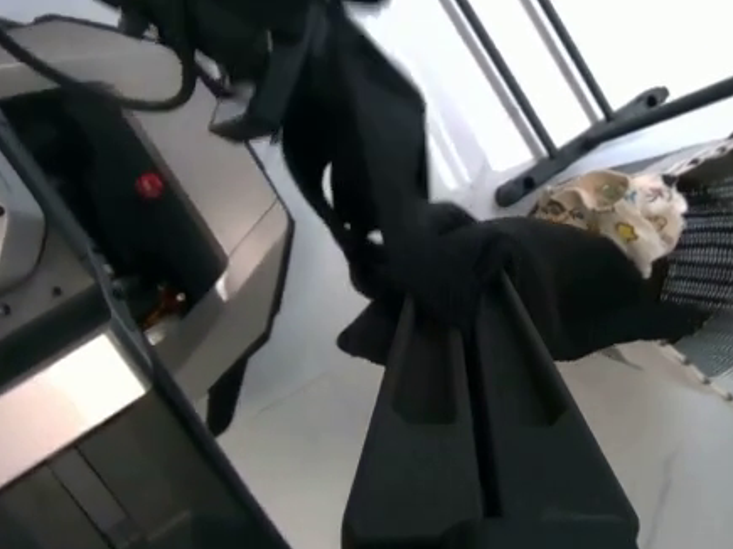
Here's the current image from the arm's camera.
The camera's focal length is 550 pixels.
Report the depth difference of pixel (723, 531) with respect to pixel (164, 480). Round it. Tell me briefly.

The front-to-back separation from pixel (164, 480) back to pixel (723, 531) is 0.71 meters.

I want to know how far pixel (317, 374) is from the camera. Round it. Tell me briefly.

The camera is separated from pixel (317, 374) by 0.96 meters.

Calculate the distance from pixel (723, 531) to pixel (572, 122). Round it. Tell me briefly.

Pixel (723, 531) and pixel (572, 122) sit about 0.93 meters from each other.

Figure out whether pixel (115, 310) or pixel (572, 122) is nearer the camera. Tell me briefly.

Comparing pixel (572, 122) with pixel (115, 310), the nearer to the camera is pixel (115, 310).

